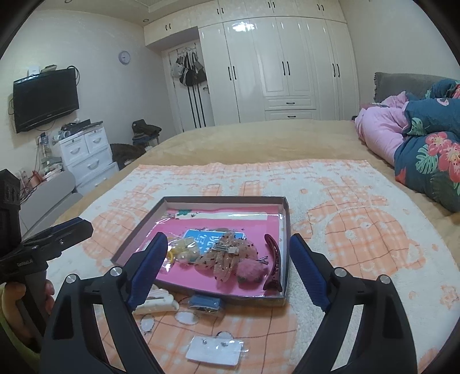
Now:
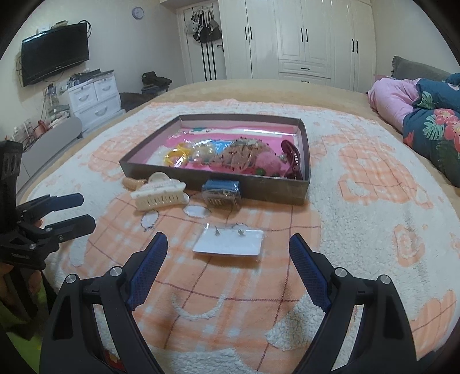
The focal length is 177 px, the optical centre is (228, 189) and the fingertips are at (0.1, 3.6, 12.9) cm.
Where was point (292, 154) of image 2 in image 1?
[274, 251]
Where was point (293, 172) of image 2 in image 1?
[272, 281]
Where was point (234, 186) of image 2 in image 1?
[216, 304]
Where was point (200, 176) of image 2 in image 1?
[186, 290]
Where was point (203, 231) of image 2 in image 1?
[191, 341]
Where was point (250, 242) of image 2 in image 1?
[230, 353]
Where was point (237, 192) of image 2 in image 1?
[219, 308]
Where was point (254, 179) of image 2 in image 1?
[234, 297]
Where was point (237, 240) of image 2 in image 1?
[219, 351]
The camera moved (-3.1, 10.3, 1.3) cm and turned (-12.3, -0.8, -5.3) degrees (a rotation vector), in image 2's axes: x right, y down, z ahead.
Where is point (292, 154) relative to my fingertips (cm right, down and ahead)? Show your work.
In image 1: (274, 251)
Lens distortion: too large to triangulate
Depth ≈ 25.1 cm
Right of the camera ≈ 9.7 cm
Down from the camera ≈ -5.2 cm
From the fingertips = (right, down, depth) - fingertips = (9.7, -5.2, 25.1) - (0.1, 3.6, 12.9) = (9.6, -8.8, 12.2) cm
Between the fingers? no
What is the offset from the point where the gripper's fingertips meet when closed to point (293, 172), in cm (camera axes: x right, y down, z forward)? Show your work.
In image 1: (272, 281)
Lens distortion: too large to triangulate
Depth ≈ 21.8 cm
Right of the camera ≈ 8.4 cm
Down from the camera ≈ -2.1 cm
From the fingertips = (right, down, depth) - fingertips = (8.4, -2.1, 21.8) - (0.1, 3.6, 12.9) = (8.3, -5.7, 8.9) cm
Between the fingers? no
